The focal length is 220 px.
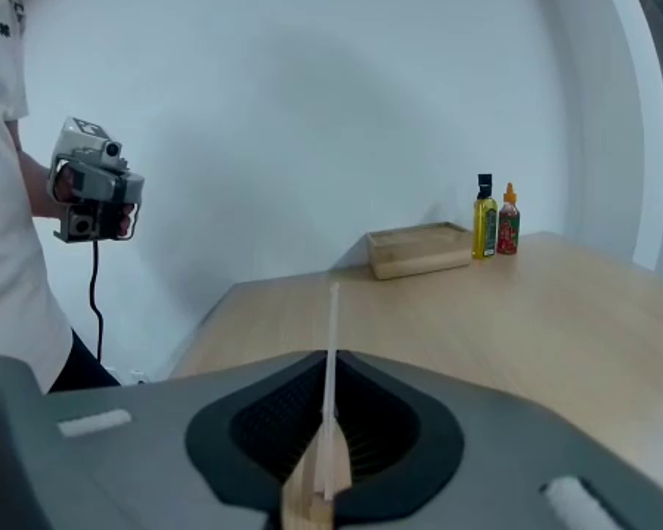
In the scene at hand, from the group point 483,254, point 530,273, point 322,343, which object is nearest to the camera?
point 322,343

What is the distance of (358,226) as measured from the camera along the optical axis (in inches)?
21.95

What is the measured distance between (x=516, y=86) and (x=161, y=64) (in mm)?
1024

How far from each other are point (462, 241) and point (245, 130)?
1.870 feet

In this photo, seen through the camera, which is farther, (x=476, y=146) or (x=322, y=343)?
(x=476, y=146)

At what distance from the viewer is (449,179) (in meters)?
0.529

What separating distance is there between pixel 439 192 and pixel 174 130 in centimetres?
71.1

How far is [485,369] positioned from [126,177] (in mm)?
477

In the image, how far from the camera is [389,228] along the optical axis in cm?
56.4

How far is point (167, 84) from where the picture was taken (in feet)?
1.262

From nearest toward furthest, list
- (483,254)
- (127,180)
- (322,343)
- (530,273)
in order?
(127,180), (322,343), (530,273), (483,254)

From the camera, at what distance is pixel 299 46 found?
0.385 meters

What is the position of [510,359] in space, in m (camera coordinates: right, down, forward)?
(0.232, 0.129, 0.238)

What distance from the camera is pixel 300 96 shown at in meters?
0.434

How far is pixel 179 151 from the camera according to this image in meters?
0.454

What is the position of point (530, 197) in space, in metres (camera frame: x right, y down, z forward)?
(0.653, -0.206, 0.563)

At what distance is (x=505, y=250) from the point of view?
0.494 m

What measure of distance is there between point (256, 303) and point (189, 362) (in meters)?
0.189

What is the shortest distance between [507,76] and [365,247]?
0.690m

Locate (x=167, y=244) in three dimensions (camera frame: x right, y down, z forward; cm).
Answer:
(-45.5, -4.9, 53.5)

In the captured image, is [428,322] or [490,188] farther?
[490,188]

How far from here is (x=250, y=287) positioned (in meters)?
0.556
